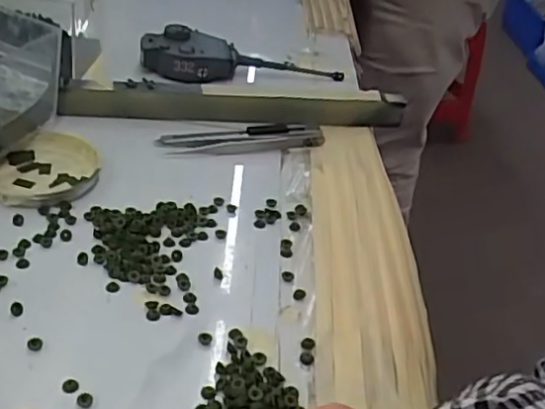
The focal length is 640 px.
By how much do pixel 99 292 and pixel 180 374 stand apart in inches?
2.73

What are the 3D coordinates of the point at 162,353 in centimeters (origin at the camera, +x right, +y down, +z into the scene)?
(-5.5, 7.4, 31.8)

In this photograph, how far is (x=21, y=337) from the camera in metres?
0.309

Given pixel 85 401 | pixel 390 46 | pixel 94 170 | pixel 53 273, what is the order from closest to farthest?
pixel 85 401 < pixel 53 273 < pixel 94 170 < pixel 390 46

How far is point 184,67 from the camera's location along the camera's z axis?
0.566m

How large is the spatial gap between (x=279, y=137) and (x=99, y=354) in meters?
0.244

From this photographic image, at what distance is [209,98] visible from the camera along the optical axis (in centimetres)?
49.9

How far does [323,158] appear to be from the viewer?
1.579 ft

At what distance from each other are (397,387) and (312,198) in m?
0.155

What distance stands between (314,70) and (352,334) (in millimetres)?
337

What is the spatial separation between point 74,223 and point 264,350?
0.479 ft

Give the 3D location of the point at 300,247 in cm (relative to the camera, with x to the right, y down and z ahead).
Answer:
(1.7, 2.6, 40.1)

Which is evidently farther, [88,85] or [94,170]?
[88,85]

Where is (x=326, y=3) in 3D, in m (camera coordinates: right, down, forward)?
(0.068, -0.253, 0.814)

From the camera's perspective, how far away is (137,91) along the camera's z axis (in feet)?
1.611

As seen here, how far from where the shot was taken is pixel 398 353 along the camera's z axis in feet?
1.109

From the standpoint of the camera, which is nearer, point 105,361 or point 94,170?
point 105,361

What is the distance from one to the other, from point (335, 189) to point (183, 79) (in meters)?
0.207

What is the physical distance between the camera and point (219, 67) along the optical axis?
57.9cm

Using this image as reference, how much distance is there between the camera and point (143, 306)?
1.109 feet

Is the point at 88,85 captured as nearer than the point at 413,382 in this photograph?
No

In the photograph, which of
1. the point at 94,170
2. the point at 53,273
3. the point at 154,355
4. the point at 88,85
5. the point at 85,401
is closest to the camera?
the point at 85,401

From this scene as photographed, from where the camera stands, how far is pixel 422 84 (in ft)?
3.858
